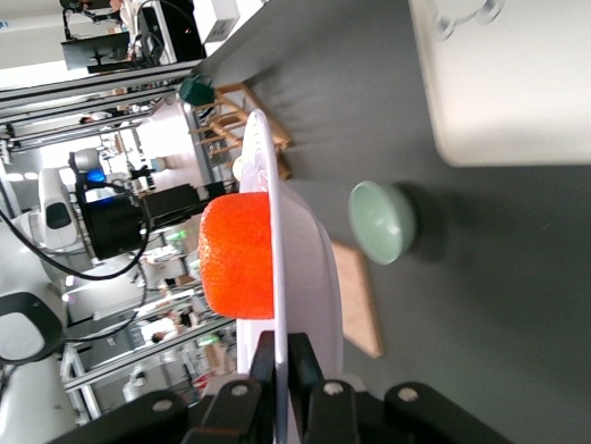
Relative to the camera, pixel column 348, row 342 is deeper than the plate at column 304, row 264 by 0.88 metres.
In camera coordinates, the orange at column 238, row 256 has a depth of 0.20 metres.
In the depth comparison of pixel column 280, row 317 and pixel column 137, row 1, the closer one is pixel column 280, row 317.
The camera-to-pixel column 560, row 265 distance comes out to 0.46 metres.
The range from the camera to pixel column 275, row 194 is 0.16 metres.
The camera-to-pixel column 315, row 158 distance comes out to 0.92 metres.
